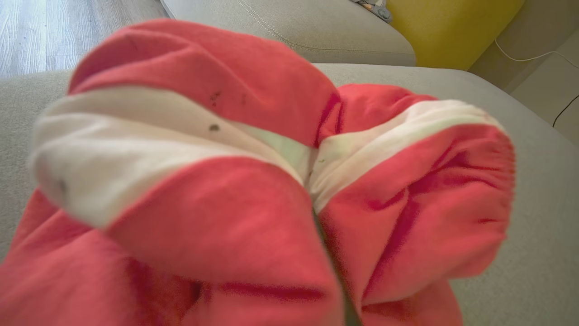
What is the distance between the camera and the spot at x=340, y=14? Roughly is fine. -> That's 23 inches.
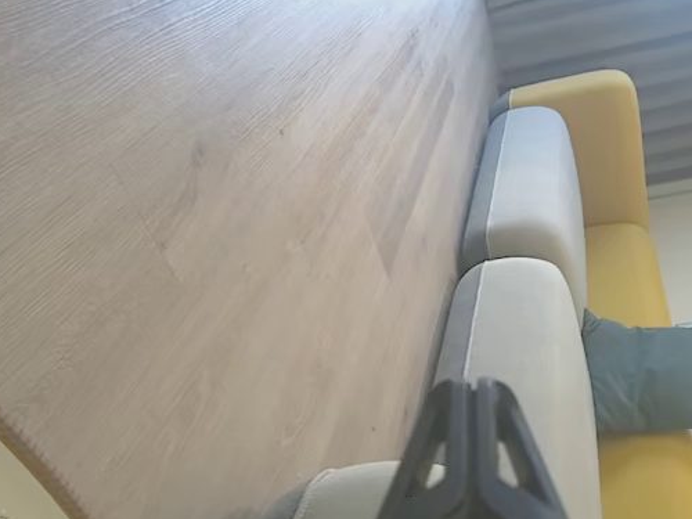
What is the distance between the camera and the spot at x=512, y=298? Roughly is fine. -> That's 68 inches.
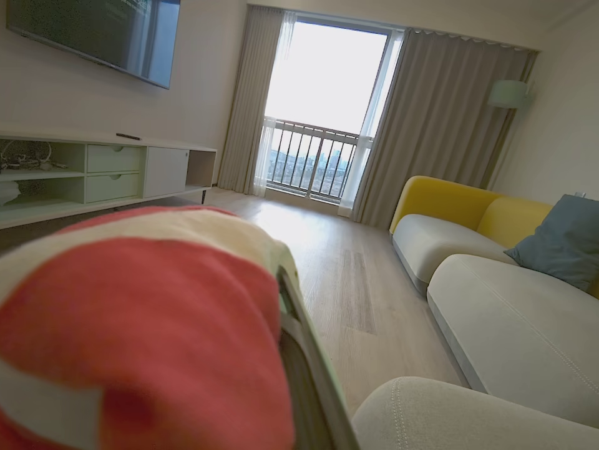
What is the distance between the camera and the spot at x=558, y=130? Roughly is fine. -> That's 102 inches.
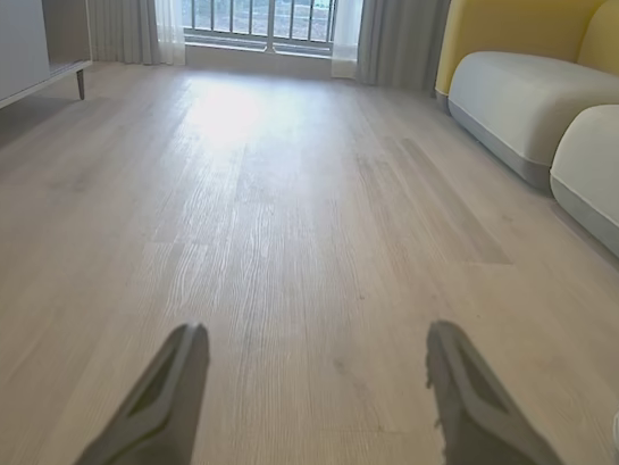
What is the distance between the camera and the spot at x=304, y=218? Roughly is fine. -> That's 60 inches.
